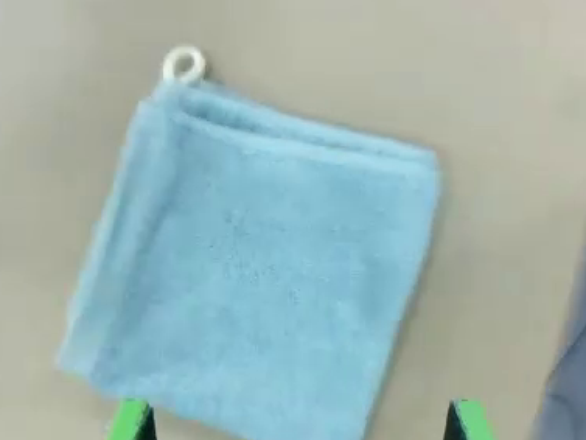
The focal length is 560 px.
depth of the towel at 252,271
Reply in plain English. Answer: Maybe 11.2 in.
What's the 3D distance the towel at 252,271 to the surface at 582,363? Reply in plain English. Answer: They're about 42.7 in apart.
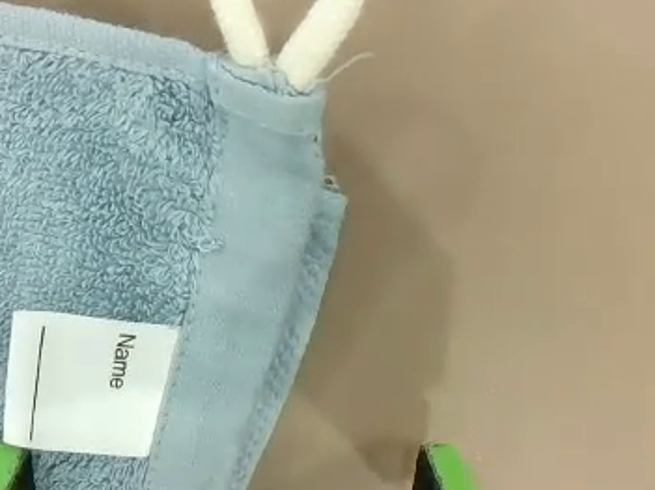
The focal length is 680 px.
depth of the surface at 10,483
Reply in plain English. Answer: Maybe 4.3 in.
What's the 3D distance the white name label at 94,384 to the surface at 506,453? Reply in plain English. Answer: They're about 3.8 in apart.
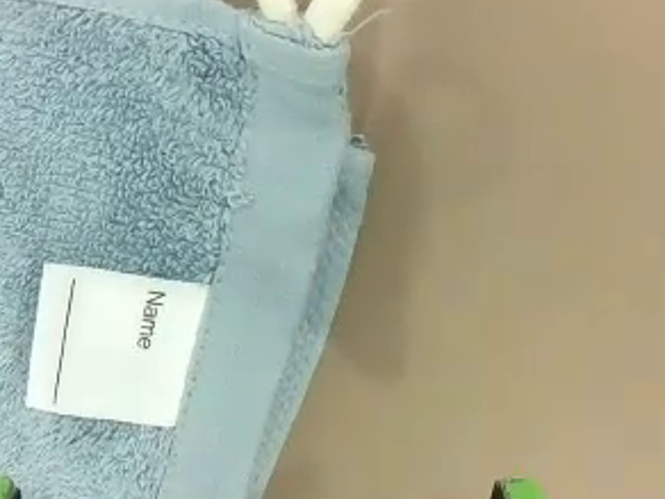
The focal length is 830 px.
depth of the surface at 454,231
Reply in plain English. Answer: Maybe 6.5 in.
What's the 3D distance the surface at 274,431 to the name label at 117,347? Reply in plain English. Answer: They're about 1.5 in apart.
